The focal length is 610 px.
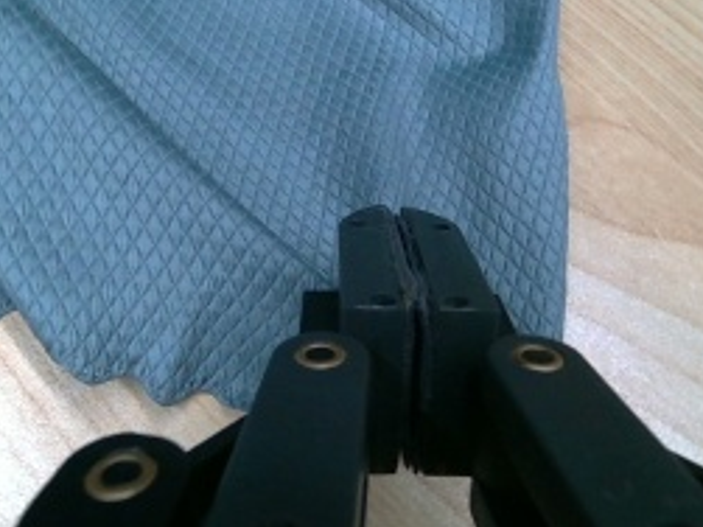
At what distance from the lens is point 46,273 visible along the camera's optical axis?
91 mm

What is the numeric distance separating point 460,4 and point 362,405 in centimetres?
10.5

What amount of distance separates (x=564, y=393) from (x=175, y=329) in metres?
0.055

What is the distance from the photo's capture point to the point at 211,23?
127 millimetres

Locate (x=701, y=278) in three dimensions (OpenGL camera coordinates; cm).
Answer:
(6.9, -0.3, -12.1)

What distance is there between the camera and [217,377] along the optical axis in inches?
3.53

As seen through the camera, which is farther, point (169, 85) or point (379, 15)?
point (379, 15)

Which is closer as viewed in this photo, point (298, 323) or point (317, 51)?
point (298, 323)

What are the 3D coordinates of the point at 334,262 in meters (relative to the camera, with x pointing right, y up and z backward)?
(-0.003, 0.000, -0.097)

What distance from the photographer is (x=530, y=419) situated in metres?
0.061

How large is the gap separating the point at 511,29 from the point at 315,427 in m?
0.109

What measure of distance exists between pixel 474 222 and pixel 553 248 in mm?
14

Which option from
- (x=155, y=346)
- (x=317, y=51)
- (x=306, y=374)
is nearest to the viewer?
(x=306, y=374)

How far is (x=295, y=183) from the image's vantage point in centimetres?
10.1

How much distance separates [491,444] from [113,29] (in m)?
0.098

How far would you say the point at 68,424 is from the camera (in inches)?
3.98

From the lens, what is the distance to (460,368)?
76 millimetres

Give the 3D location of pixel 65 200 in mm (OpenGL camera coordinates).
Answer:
(-45, 10, -94)

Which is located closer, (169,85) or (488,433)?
(488,433)

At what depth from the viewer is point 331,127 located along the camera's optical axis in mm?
105

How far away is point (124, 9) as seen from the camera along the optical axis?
125 millimetres

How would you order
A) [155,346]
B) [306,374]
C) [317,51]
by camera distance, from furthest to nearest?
[317,51]
[155,346]
[306,374]
